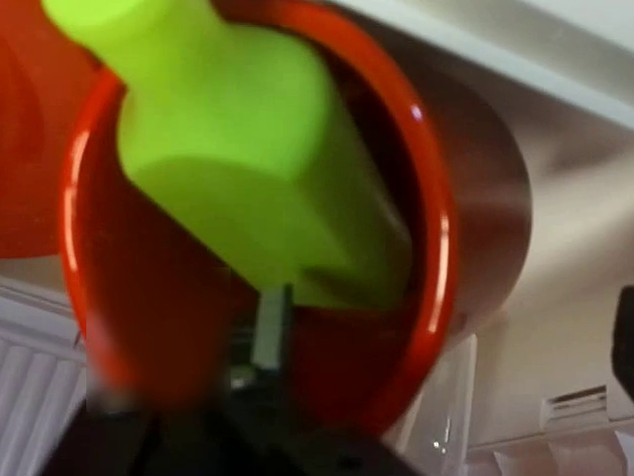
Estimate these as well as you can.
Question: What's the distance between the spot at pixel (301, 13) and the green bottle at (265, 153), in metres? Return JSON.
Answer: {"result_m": 0.030}

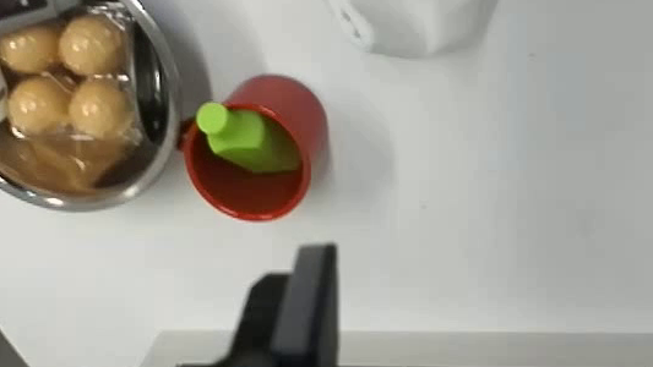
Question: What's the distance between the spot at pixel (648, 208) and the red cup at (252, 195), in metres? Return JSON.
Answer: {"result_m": 0.296}

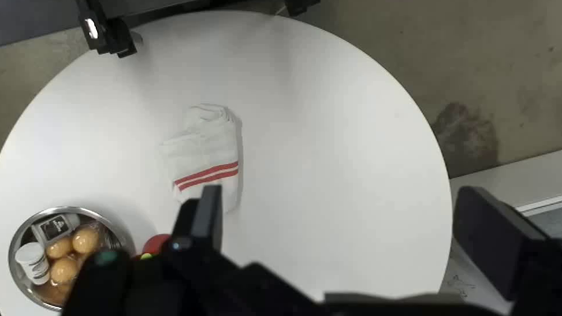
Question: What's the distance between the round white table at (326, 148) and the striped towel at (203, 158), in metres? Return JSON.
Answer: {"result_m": 0.228}

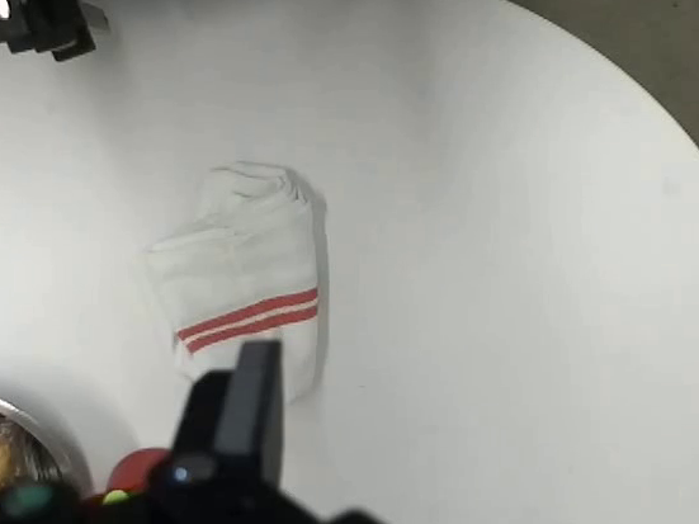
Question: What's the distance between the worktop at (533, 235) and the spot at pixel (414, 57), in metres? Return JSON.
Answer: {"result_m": 0.180}

